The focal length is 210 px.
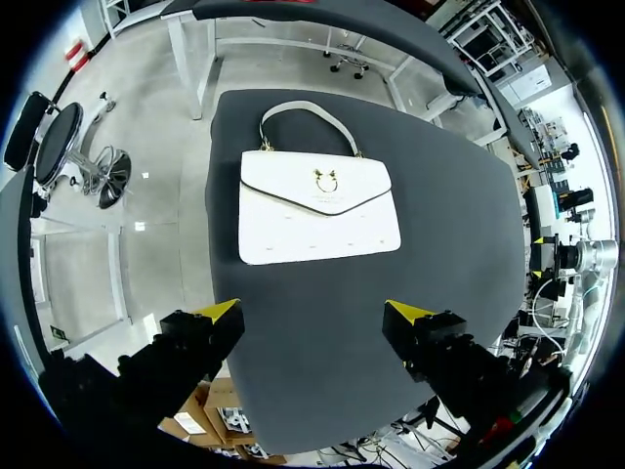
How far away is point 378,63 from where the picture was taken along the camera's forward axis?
1.223 metres

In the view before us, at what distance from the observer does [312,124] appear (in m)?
0.308

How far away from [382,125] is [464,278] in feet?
1.275

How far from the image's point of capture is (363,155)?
32.7cm

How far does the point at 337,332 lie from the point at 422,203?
27.9 centimetres

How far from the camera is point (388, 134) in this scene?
0.354 metres

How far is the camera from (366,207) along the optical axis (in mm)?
245

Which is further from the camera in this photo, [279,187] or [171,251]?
[171,251]

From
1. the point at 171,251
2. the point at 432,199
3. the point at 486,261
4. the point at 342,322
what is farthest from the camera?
the point at 171,251

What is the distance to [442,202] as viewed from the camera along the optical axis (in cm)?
37.8

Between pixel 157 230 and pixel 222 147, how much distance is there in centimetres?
90.2

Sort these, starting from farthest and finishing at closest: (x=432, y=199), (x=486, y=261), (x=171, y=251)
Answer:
1. (x=171, y=251)
2. (x=486, y=261)
3. (x=432, y=199)

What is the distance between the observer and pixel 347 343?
0.928 ft

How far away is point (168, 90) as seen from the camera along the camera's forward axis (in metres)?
0.916

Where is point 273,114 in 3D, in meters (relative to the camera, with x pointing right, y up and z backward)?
(-0.062, 0.188, -0.290)

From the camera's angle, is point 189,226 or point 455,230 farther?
point 189,226

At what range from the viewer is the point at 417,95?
160.5 centimetres

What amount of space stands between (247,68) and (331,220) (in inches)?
59.86

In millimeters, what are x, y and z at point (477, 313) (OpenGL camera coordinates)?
(445, -219, -394)

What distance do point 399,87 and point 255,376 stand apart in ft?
7.544

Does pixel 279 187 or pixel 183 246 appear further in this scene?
pixel 183 246

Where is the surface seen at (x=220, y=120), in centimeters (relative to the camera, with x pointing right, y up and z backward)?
(-14.3, 17.3, -26.4)

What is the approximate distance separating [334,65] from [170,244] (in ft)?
5.505
